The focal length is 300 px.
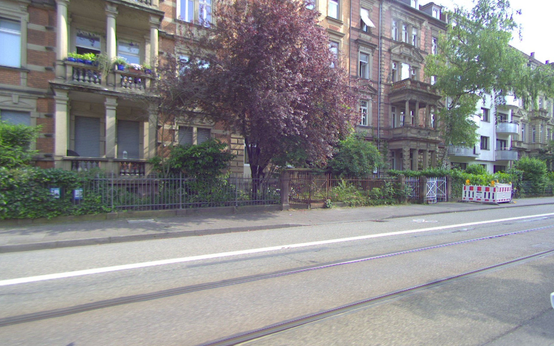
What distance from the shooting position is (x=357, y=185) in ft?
48.6

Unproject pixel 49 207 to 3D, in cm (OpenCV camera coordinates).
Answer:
(-646, 94, 846)

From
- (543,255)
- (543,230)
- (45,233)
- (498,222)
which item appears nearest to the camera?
(543,255)

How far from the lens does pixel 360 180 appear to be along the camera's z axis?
17.9 meters

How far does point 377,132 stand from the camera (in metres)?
24.2

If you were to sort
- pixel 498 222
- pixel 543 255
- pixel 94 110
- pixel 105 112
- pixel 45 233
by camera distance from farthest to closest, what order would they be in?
1. pixel 94 110
2. pixel 105 112
3. pixel 498 222
4. pixel 45 233
5. pixel 543 255

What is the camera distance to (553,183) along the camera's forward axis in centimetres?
2841

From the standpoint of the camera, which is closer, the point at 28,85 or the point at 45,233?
the point at 45,233

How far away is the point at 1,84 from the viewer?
40.6 feet

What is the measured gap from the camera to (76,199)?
33.5ft

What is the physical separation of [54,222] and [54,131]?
5.08m

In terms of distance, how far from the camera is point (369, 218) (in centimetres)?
1104

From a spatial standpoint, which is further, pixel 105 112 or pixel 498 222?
pixel 105 112

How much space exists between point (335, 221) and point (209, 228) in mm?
4400

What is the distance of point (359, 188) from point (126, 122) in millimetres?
12458

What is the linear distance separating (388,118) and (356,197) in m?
12.4

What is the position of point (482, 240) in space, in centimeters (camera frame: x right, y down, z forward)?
(489, 156, 725)

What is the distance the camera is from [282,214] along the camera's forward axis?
1095 cm

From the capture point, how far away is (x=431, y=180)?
18.1 m

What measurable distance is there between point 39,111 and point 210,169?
28.2 feet

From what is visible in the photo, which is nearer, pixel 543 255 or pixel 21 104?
pixel 543 255

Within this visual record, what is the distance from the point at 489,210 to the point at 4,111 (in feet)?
70.1

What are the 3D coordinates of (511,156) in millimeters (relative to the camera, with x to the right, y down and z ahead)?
(25904, -1772, 33651)
